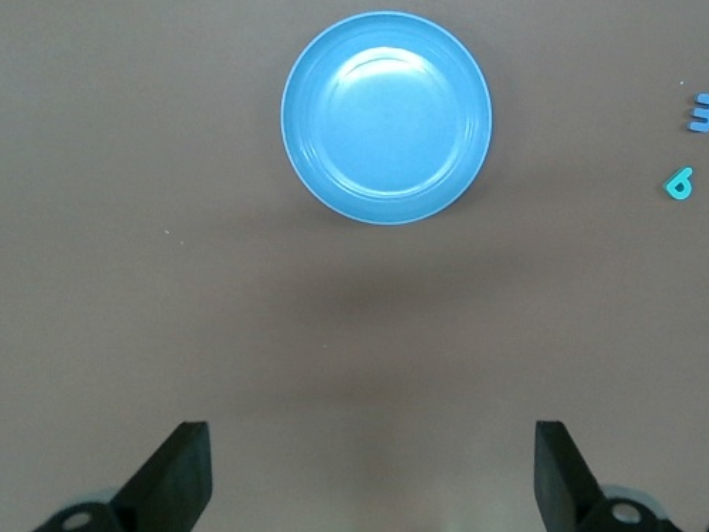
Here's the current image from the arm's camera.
The distance separating the blue plate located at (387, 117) from the fingertips is 15.9 in.
